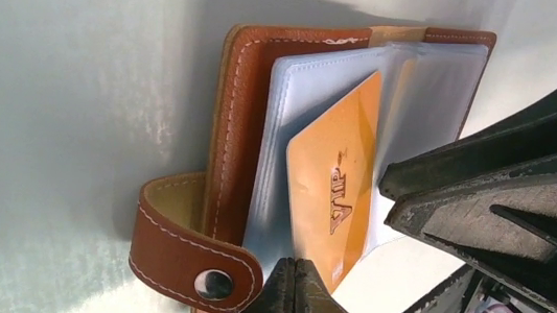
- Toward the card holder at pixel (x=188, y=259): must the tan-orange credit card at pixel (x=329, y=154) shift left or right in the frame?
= left
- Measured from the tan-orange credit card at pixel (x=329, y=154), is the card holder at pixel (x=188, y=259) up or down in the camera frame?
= down
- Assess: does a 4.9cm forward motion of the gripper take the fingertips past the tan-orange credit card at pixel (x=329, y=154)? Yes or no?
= yes
